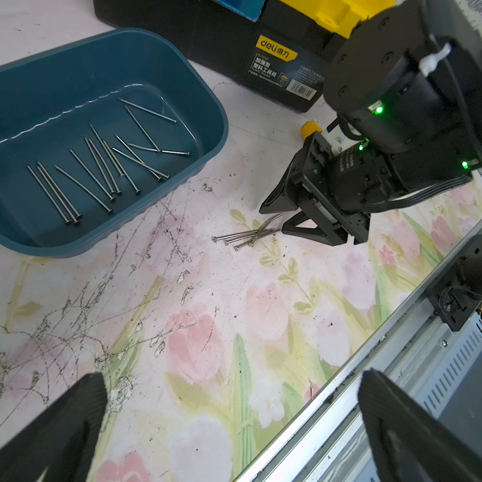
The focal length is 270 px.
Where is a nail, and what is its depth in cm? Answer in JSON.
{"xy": [67, 219], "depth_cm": 27.6}
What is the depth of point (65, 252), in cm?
21.4
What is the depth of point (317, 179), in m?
0.252
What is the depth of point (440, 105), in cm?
15.8
